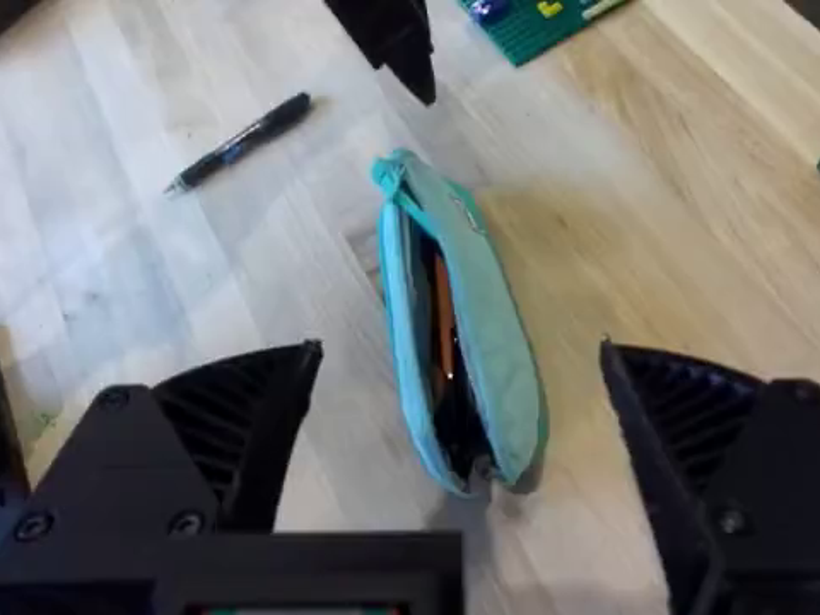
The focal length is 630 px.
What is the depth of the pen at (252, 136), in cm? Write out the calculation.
Real size ≈ 14.7 cm
Edge pixels: (164, 192), (309, 101)
Size in pixels = √((309 − 164)² + (192 − 101)²) = 171 px
Distance from the camera = focal length × real size ÷ size in pixels = 630 × 14.7 ÷ 171 = 54.2 cm
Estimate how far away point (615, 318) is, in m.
0.432
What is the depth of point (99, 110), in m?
0.585
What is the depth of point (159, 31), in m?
0.612
